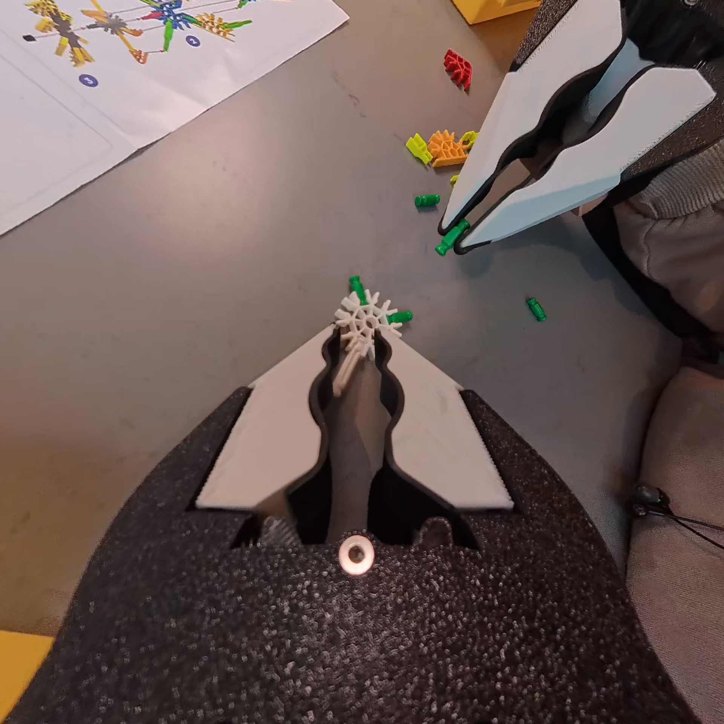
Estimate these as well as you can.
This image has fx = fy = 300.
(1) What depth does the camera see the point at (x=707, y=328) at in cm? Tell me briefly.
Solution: The camera is 27.8 cm from the point at (x=707, y=328).
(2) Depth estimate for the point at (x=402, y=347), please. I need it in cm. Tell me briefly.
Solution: Approximately 11.7 cm.
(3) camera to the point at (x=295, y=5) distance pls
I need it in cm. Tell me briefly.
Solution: That's 20.0 cm.
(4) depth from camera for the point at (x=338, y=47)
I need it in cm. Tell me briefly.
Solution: Estimated at 20.7 cm.
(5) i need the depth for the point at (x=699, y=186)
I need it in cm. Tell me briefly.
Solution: Roughly 20.7 cm from the viewpoint.
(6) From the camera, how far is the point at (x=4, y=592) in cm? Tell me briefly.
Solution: About 9.7 cm.
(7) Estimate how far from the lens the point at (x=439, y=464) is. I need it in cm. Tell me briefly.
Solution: The depth is 7.3 cm.
